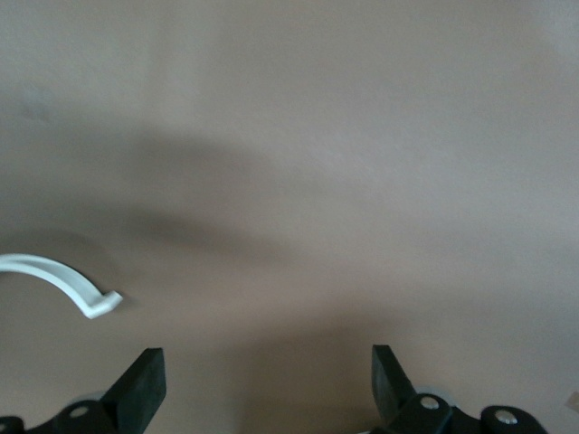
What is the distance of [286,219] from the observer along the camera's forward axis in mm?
357

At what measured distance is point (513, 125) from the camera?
1.182 ft

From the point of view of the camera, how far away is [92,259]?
0.35 metres

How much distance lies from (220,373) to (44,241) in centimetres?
22.5

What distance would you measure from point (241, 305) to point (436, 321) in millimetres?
223

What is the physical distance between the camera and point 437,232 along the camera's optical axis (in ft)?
1.24

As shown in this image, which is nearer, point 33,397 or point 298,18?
point 298,18

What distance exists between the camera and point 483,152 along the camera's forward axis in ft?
1.19

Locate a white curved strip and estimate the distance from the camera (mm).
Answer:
[62, 286], 325 mm

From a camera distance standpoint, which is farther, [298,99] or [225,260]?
[225,260]

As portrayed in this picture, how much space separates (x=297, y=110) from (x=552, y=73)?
26.3 centimetres

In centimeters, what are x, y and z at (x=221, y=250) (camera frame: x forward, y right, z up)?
(35.7, -7.2, -3.0)

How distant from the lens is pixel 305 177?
35.0 centimetres

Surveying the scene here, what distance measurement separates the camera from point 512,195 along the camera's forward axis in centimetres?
37.6

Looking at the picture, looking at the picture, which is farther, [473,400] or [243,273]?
[473,400]

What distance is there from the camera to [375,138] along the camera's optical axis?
0.35 meters

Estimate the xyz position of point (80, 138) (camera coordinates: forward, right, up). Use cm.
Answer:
(32.1, -19.5, 7.6)

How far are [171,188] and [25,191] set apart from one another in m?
0.13
